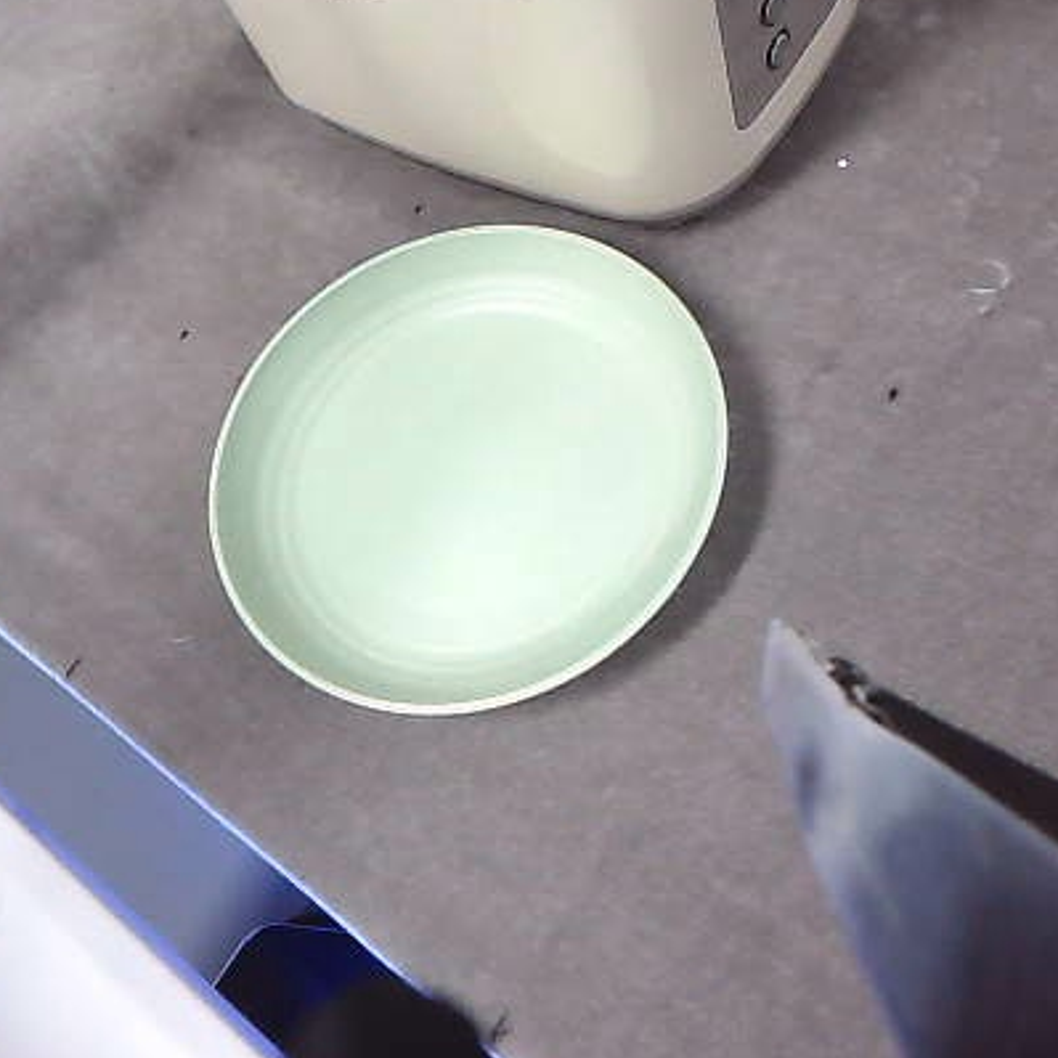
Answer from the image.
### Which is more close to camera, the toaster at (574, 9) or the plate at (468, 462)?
Pretty sure it's the toaster.

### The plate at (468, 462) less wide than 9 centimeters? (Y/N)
N.

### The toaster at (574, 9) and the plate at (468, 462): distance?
Approximately 6.6 inches.

